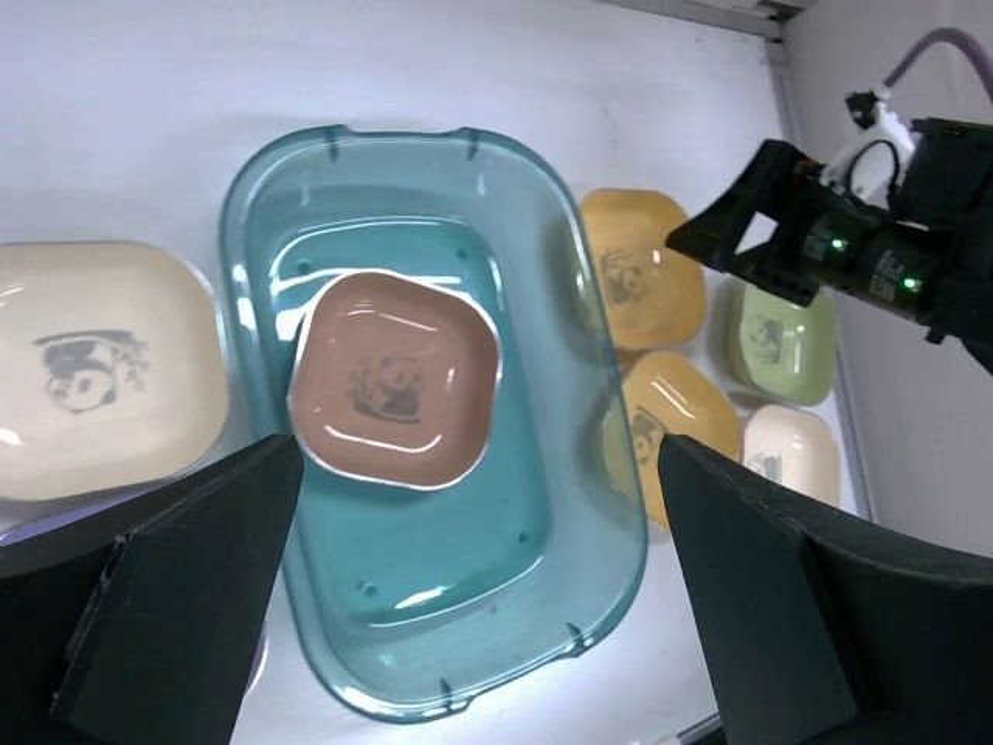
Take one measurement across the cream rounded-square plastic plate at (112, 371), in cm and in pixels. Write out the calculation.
Physical size: about 15.3 cm
Edge pixels: (114, 242), (114, 486)
Size in pixels = 486 - 242 = 244 px
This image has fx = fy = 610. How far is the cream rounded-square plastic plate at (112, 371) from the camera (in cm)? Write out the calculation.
Distance from the camera = focal length * physical size / size in pixels = 610 * 15.3 / 244 = 38.2 cm
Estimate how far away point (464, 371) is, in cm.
46.4
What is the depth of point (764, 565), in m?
0.09
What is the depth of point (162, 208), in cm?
39.7
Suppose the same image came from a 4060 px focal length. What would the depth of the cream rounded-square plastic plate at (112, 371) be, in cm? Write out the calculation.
Distance from the camera = focal length * physical size / size in pixels = 4060 * 15.3 / 244 = 254.6 cm
